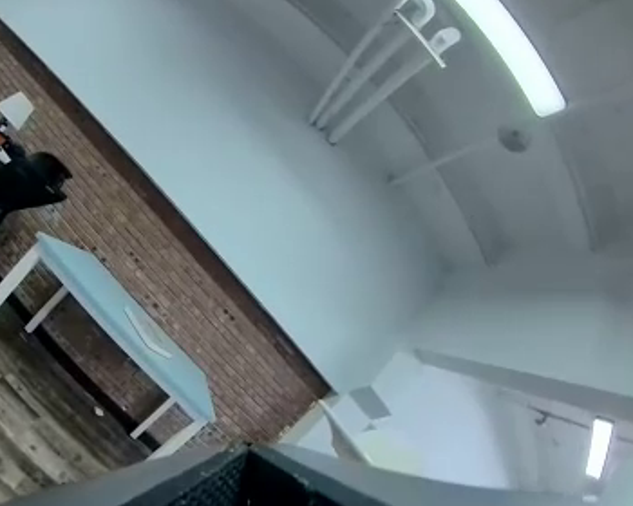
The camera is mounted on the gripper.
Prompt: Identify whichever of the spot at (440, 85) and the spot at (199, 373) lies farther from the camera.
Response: The spot at (440, 85)

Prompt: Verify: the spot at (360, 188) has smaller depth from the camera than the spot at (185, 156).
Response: No

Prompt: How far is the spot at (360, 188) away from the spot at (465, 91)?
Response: 3.8 feet

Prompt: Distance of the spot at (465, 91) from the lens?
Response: 6.0 feet

